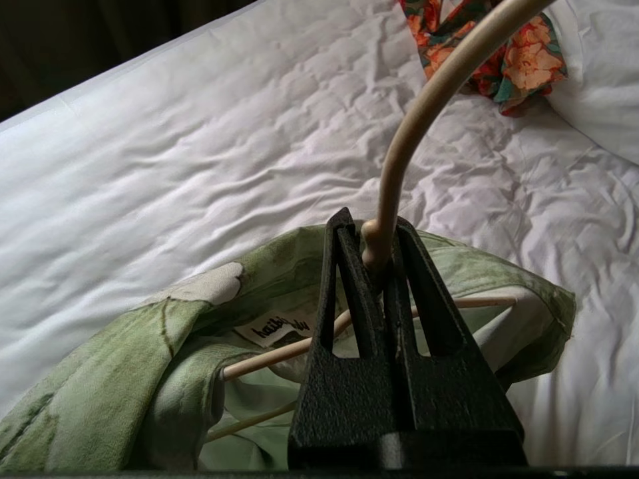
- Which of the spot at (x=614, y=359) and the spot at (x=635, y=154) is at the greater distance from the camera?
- The spot at (x=635, y=154).
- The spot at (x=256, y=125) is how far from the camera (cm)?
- 72.0 cm.
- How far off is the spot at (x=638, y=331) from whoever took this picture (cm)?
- 58.3 cm.
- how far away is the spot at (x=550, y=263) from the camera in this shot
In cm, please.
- 63.1 cm.
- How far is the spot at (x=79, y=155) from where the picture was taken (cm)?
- 66.2 cm.
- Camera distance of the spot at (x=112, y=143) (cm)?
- 67.7 cm.
